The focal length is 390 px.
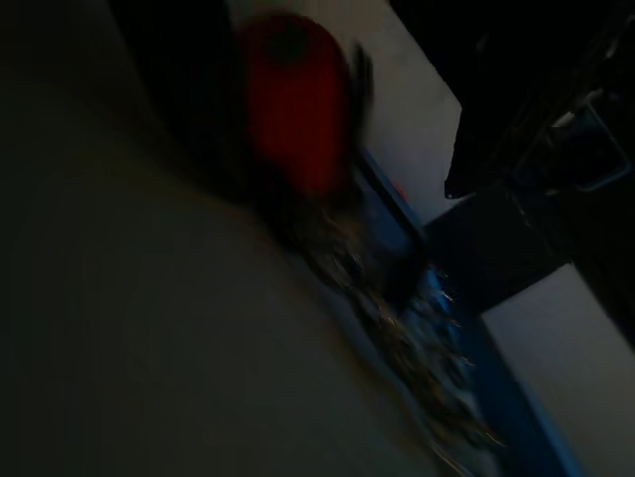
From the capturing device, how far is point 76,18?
94 millimetres

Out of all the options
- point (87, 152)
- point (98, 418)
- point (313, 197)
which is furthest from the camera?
point (313, 197)

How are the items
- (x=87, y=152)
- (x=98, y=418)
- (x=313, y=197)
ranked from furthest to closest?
(x=313, y=197) > (x=87, y=152) > (x=98, y=418)

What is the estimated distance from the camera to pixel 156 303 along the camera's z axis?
0.068m

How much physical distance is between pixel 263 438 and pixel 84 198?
2.10 inches

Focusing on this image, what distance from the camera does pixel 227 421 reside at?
6.8cm

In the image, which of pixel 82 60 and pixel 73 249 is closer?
pixel 73 249

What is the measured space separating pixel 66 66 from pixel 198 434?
77mm

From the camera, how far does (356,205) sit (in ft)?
0.385

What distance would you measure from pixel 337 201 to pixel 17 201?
76 mm

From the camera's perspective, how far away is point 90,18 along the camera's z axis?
0.100 metres

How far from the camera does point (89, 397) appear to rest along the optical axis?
5.1cm

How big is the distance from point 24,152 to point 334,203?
7.3 centimetres

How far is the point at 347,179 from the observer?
0.110m

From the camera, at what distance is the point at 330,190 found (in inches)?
4.31

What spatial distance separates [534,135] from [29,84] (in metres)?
0.096

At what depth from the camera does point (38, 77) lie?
0.072m

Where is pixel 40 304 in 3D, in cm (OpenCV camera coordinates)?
(-3.7, 0.8, 5.3)

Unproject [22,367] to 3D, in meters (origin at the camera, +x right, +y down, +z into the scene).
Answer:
(-0.036, 0.015, 0.047)

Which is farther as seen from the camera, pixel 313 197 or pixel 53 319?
pixel 313 197

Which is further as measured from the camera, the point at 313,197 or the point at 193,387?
the point at 313,197

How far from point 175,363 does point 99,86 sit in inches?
2.42

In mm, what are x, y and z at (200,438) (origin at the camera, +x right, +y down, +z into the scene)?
(-19, 31, 62)
